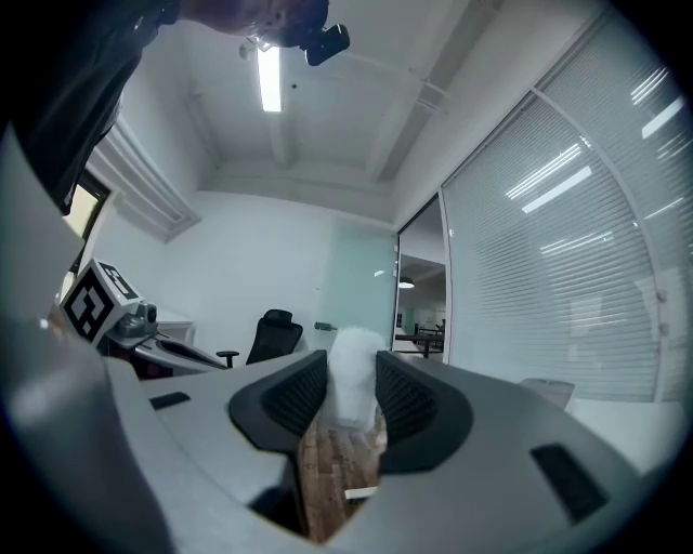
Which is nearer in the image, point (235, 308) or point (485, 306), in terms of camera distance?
point (485, 306)

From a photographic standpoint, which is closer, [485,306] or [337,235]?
[485,306]

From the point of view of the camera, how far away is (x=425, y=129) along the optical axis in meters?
1.580

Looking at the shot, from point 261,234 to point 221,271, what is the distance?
639mm

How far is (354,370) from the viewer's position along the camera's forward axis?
0.349 feet

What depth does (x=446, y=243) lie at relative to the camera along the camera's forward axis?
3.727 feet

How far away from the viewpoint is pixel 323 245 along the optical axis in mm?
1891

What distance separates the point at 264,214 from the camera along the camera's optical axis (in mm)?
1856

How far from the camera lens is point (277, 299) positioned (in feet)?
5.449

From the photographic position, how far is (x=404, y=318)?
3716 millimetres

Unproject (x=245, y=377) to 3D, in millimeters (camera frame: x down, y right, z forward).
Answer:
(50, -48, 61)

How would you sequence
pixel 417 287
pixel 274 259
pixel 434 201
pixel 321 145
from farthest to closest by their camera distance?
pixel 417 287 → pixel 321 145 → pixel 274 259 → pixel 434 201

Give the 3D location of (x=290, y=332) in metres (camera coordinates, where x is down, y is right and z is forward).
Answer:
(0.604, -0.566, 1.475)

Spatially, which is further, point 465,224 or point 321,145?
point 321,145

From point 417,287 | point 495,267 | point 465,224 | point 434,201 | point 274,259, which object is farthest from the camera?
point 417,287

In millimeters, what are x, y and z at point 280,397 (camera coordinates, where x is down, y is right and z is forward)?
(59, -32, 61)

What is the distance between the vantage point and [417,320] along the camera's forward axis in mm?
3767

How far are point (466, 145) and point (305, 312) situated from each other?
6.956ft

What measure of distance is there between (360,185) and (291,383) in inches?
104.88

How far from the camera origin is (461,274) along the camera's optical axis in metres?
0.957

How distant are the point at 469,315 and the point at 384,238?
1434 millimetres

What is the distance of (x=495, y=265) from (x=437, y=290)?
12.373 feet

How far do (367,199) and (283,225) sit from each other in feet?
4.188
